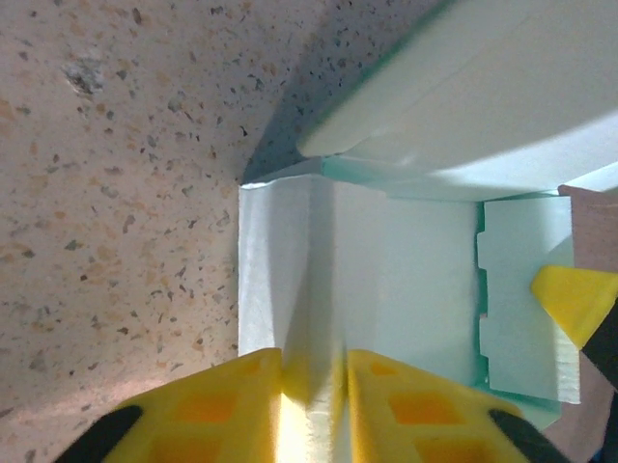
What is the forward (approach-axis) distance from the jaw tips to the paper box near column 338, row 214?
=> 1.7 cm
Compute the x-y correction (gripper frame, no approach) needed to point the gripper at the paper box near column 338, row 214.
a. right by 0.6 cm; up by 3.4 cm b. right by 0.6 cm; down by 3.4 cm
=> a.
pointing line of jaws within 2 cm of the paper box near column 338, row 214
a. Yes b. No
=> b.
